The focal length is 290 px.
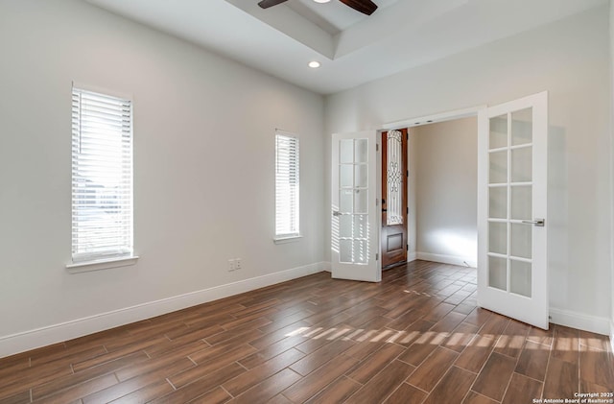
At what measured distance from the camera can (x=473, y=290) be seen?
3846 mm

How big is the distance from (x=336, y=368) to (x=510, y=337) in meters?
1.64

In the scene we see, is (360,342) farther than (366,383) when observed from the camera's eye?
Yes

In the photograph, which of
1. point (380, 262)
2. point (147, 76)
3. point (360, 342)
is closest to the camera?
point (360, 342)

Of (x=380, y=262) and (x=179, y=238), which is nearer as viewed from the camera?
(x=179, y=238)

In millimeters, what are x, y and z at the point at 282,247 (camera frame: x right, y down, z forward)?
(-363, 670, 4332)

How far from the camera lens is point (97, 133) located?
2.69 metres

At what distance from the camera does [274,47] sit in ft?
11.1

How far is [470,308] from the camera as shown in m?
3.22

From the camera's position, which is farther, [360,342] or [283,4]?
[283,4]

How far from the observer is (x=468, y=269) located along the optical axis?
502 cm

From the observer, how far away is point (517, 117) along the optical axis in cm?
296

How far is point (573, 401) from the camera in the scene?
1.73m

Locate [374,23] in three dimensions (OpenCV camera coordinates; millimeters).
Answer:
(751, -1983, 3240)

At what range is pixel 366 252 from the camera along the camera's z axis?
436 centimetres

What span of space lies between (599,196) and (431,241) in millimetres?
3210

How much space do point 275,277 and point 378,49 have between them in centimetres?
325

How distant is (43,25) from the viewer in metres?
2.40

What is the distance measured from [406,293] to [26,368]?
3690mm

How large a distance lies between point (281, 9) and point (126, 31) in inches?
60.7

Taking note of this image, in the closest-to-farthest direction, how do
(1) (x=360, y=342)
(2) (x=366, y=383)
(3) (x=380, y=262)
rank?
1. (2) (x=366, y=383)
2. (1) (x=360, y=342)
3. (3) (x=380, y=262)

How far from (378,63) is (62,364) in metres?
4.37

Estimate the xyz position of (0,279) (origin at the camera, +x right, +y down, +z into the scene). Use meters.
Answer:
(-2.35, 0.59, 2.23)
